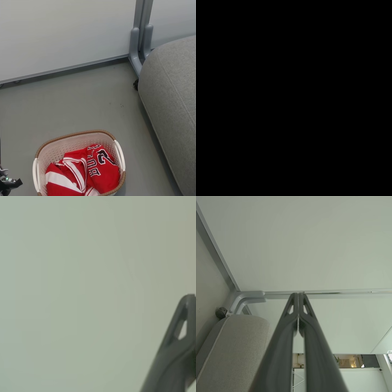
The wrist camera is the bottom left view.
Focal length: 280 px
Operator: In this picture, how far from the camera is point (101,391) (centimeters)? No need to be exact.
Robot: Approximately 97 cm.
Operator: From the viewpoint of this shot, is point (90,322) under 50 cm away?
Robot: No.
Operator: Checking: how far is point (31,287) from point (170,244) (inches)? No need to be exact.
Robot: Approximately 16 in.
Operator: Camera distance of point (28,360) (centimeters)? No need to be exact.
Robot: Approximately 97 cm.
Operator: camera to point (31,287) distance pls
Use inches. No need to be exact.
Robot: Approximately 34 in.
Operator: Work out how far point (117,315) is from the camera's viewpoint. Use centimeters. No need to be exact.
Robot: Approximately 84 cm.
